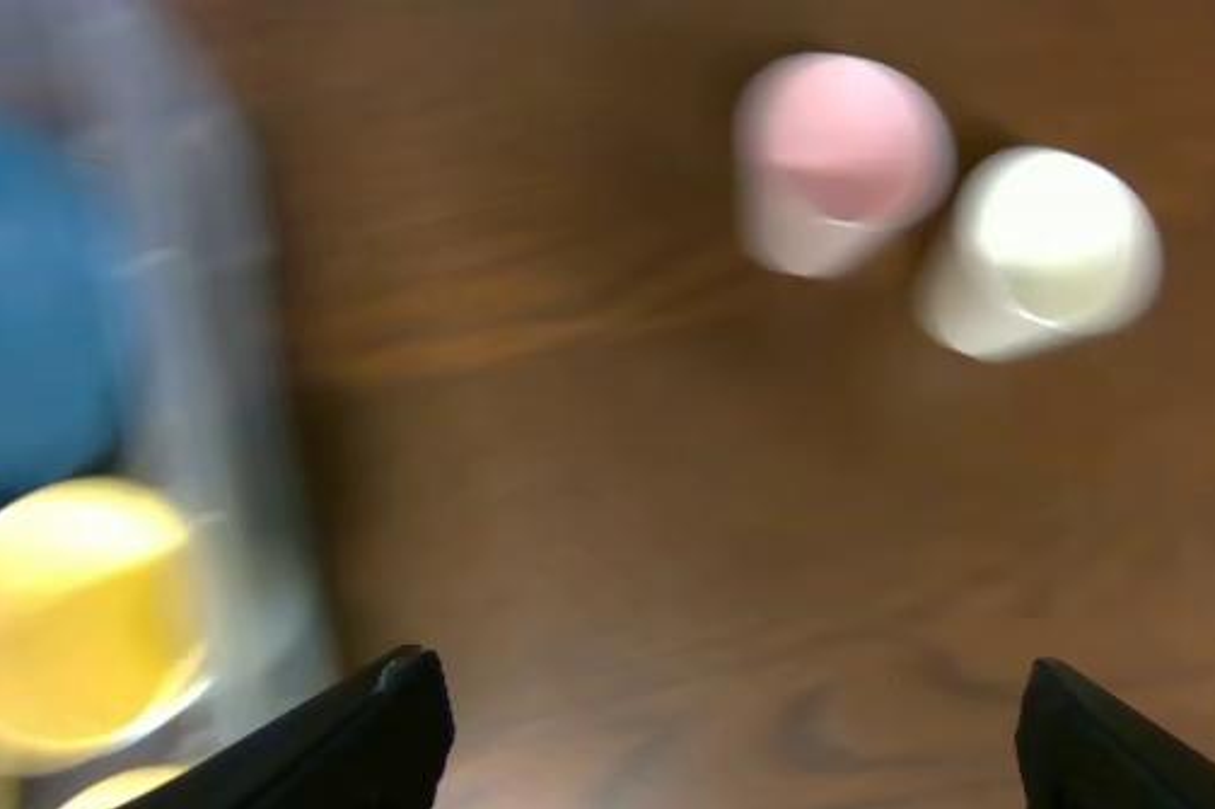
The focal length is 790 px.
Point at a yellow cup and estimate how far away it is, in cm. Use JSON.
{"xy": [78, 607], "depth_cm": 23.5}
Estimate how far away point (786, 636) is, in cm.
35.9
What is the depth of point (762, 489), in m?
0.37
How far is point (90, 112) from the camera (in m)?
0.37
